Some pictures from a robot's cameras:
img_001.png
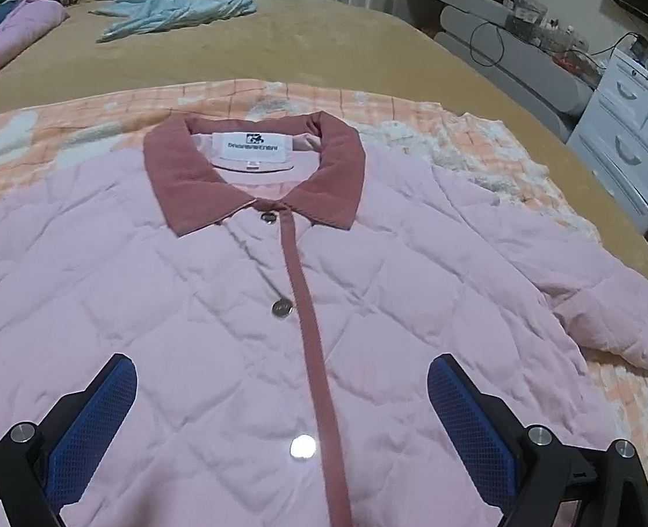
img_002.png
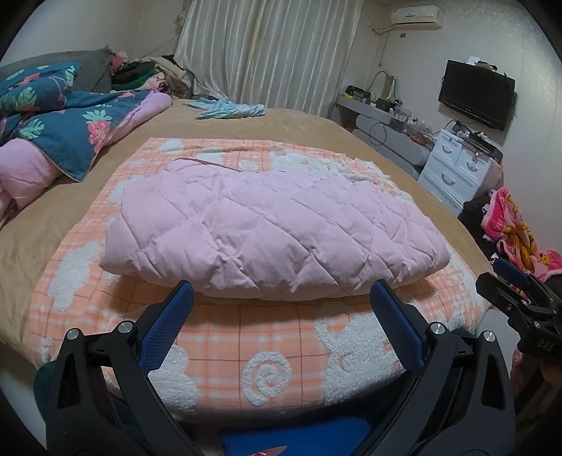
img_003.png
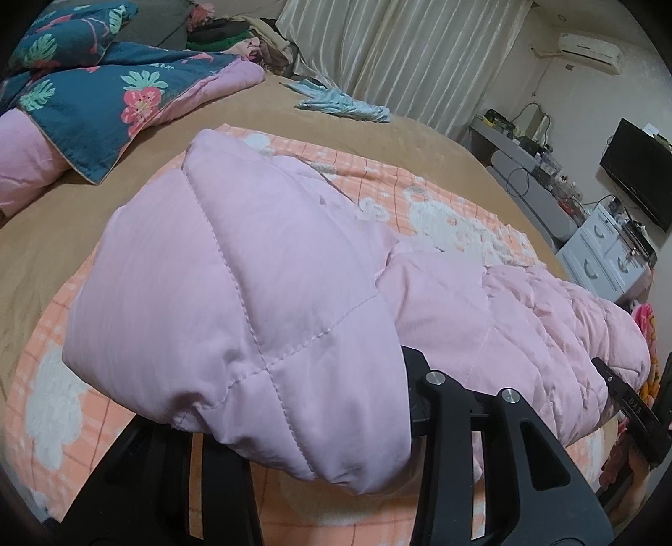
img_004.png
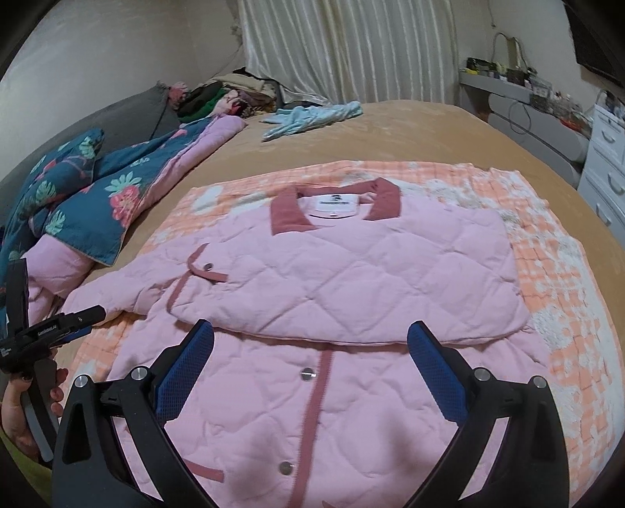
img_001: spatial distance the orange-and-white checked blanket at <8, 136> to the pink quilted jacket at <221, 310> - 470 millimeters.
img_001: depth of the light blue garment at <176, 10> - 720 millimeters.
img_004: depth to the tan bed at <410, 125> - 816 millimeters.
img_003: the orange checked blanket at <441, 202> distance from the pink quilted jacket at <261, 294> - 646 millimeters.
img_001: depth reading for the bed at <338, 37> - 835 millimeters.
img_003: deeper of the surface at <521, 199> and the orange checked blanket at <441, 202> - The surface at <521, 199>.
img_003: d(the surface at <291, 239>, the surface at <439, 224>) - 545 millimeters.
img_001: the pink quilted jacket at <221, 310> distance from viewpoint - 240 millimeters.
